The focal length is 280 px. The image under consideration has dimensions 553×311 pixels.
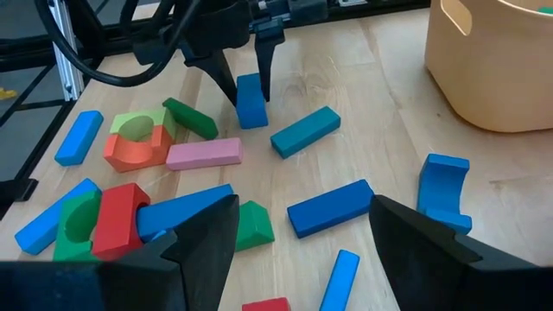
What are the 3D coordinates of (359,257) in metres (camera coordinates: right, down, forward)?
(0.061, 0.078, 0.212)

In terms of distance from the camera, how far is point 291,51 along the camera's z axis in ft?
1.313

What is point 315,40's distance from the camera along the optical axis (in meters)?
0.409

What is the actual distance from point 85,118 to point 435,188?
39.4 cm

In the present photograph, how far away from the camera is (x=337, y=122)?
0.289 metres

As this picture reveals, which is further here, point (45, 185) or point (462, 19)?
point (45, 185)

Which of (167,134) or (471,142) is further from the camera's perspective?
(167,134)

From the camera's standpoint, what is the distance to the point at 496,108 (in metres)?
0.239

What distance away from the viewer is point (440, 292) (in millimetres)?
66

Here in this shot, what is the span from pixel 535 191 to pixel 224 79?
0.292 metres

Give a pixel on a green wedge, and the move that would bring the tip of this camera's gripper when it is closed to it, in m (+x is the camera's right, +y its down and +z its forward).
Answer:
(251, 222), offset (-0.032, 0.034, 0.110)

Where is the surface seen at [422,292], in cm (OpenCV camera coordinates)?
(3.8, 3.6, 7.3)

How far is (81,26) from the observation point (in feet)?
1.399

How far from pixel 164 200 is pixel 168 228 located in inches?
1.64

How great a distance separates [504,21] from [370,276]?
200 mm

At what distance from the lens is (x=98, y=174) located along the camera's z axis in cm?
30.3

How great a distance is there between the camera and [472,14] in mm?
216

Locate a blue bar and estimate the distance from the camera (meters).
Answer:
(329,207), 0.228 meters

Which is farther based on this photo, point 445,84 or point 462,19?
point 445,84
